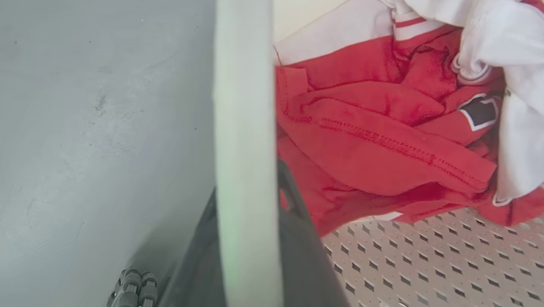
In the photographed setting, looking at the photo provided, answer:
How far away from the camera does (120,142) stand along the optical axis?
17.31 inches

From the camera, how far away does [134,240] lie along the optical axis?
1.547ft

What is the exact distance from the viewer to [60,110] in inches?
16.25

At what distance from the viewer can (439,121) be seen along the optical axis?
0.766 feet

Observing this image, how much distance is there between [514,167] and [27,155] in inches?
20.43

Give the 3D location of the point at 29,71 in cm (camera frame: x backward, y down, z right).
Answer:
(-39.6, -10.2, -30.4)

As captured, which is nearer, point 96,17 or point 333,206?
point 333,206

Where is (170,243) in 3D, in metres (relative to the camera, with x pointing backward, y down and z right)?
(-0.487, 0.134, -0.152)

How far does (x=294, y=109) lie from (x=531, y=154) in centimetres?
16.6

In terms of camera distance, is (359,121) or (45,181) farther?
(45,181)

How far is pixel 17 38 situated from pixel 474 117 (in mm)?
494

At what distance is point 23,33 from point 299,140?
384 mm

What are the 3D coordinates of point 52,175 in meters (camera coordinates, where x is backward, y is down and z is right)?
(-0.425, 0.029, -0.290)

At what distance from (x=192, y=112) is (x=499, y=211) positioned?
1.190ft

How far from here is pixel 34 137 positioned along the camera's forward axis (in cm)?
41.2

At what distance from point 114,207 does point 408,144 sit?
0.397 m

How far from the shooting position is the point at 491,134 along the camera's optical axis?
234 mm

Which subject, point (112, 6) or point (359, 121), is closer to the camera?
point (359, 121)

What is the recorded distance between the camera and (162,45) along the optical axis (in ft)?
1.388

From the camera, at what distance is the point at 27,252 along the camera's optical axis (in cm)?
43.5

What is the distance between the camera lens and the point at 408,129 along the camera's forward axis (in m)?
0.224
